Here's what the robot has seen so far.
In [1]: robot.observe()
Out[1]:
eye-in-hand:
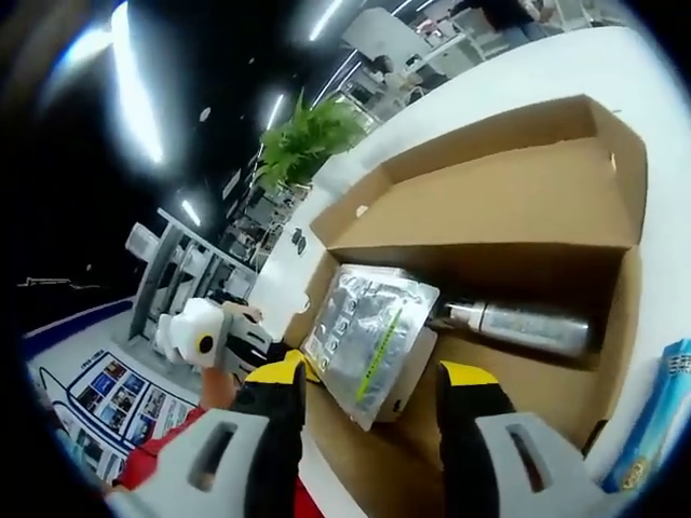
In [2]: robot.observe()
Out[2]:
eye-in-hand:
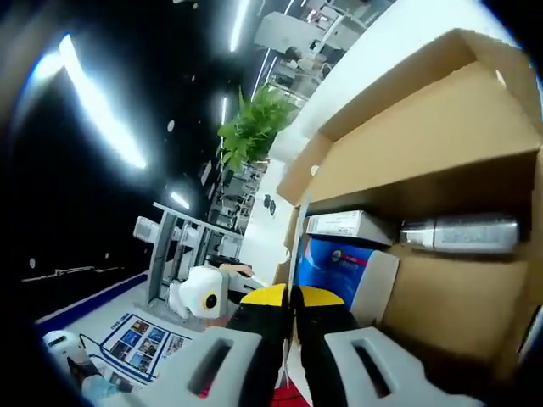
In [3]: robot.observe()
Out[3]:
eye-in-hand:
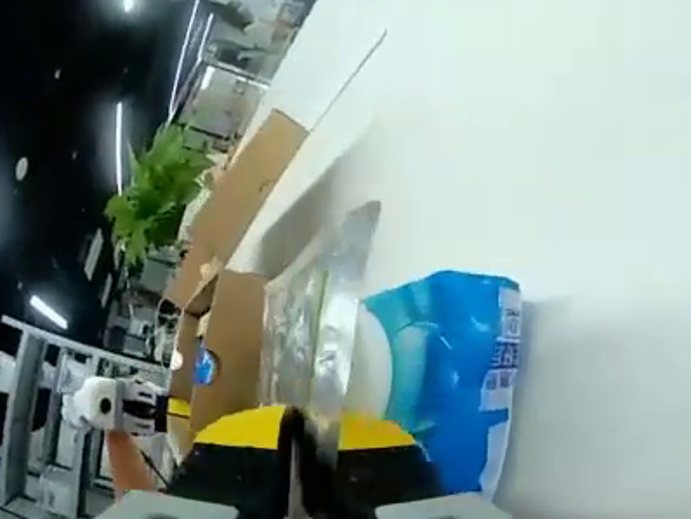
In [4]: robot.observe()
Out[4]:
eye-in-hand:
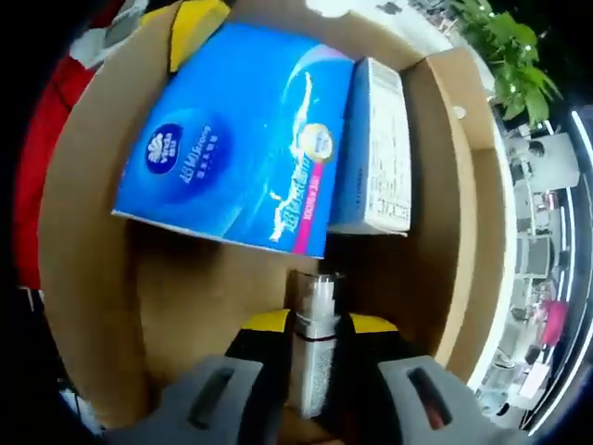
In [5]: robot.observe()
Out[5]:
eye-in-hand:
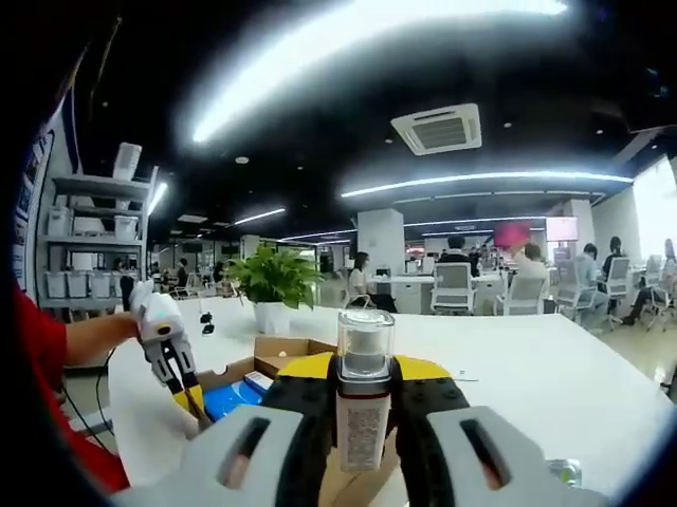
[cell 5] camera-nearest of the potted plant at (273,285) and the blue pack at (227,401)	blue pack
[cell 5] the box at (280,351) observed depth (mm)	418
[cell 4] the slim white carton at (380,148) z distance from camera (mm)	83
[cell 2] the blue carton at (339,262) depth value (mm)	174
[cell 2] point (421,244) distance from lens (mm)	123
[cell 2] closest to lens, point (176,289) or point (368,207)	point (368,207)
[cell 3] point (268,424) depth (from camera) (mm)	93
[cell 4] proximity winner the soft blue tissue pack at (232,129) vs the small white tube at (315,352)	soft blue tissue pack
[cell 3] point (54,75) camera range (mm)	2178
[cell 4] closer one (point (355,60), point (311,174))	point (311,174)
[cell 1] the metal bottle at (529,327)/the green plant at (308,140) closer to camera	metal bottle
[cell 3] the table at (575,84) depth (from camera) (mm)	161
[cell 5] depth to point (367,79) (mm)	1543
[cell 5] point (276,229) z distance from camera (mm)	4959
